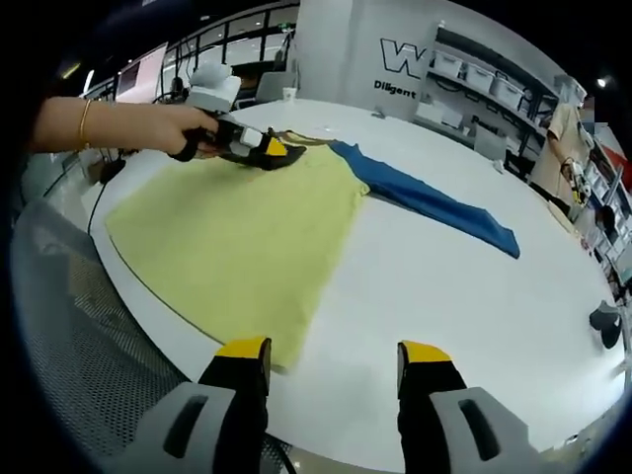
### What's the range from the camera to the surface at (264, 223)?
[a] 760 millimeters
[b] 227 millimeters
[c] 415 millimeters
[b]

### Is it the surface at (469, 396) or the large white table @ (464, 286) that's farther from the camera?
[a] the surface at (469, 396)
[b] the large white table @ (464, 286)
[b]

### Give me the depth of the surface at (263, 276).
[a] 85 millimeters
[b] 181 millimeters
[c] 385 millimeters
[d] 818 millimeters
[b]

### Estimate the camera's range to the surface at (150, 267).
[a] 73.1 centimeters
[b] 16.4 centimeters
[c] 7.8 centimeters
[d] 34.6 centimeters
[b]

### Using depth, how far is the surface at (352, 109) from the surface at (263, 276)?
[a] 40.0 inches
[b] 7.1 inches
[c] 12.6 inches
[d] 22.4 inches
[a]

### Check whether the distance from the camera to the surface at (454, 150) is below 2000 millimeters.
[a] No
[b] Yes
[b]

